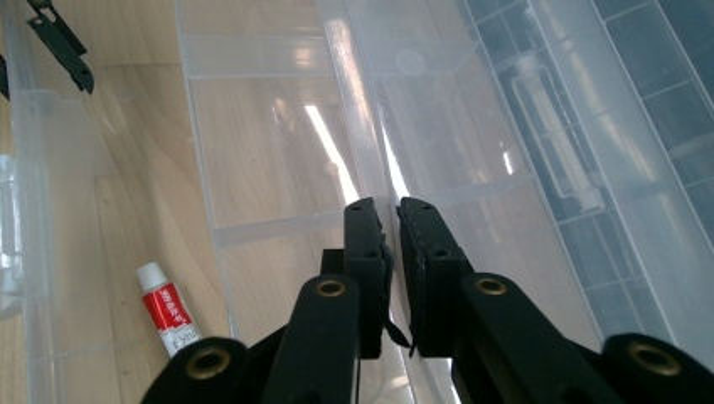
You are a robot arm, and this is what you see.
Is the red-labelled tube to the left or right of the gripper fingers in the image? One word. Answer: left
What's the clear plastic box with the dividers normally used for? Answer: sorting and storing small parts
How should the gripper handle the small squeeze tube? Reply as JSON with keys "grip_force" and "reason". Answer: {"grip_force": "light", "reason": "it is soft and squeezing hard could push the contents out"}
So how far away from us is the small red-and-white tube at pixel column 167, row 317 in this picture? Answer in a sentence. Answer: That's 9.1 inches.
